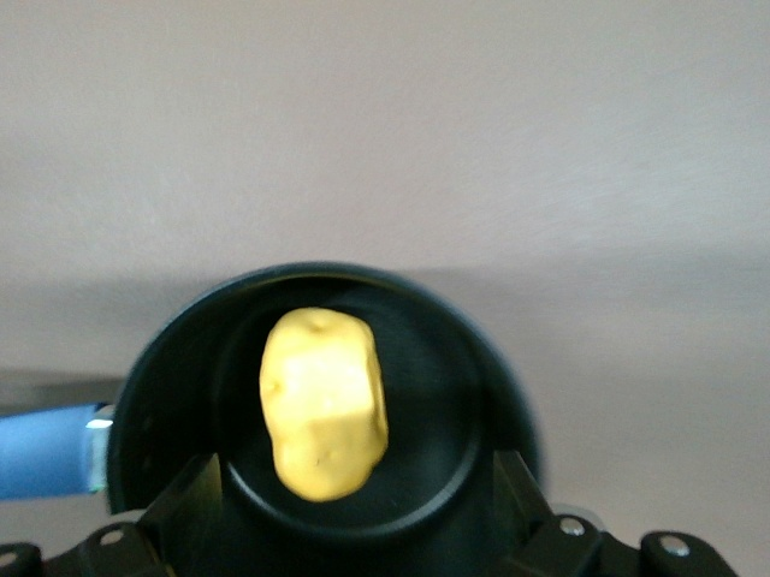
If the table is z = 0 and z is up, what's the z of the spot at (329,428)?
0.066 meters
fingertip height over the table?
0.098 meters
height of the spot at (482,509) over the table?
0.023 meters
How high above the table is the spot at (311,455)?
0.067 meters
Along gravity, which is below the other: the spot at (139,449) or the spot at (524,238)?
the spot at (524,238)
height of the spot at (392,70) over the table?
0.000 meters
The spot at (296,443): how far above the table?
0.067 meters
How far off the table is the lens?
0.256 meters
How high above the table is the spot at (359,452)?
0.060 meters
